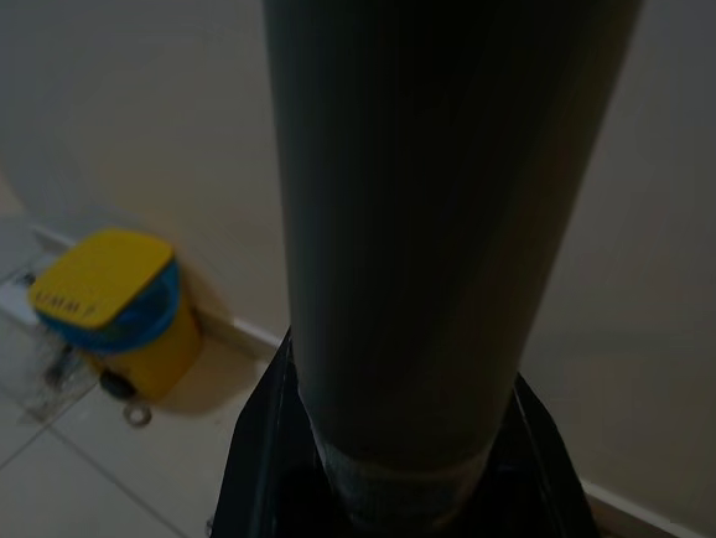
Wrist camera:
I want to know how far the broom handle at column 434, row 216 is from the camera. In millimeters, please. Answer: 48 millimeters
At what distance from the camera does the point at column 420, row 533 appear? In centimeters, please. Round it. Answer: 7 centimeters
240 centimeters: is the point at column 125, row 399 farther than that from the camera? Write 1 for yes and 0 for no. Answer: 0
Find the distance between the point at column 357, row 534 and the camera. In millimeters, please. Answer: 68 millimeters
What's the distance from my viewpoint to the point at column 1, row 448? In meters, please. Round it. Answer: 0.92 meters
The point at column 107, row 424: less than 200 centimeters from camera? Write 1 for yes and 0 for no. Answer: 1
